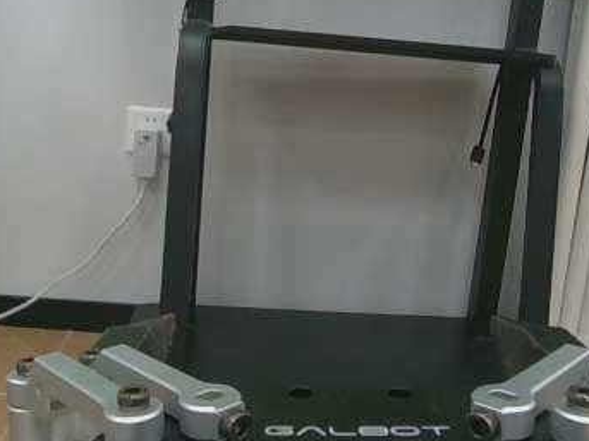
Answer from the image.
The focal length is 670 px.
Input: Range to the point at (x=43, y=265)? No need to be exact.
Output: 1.3 m
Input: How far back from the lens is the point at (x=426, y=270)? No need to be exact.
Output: 1.3 m
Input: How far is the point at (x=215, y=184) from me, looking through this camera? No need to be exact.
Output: 1.2 m
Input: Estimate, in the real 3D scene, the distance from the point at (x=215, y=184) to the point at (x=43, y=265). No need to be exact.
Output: 0.4 m
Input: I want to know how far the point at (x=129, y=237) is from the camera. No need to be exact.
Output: 1.2 m
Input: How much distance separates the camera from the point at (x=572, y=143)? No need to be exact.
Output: 1.1 m
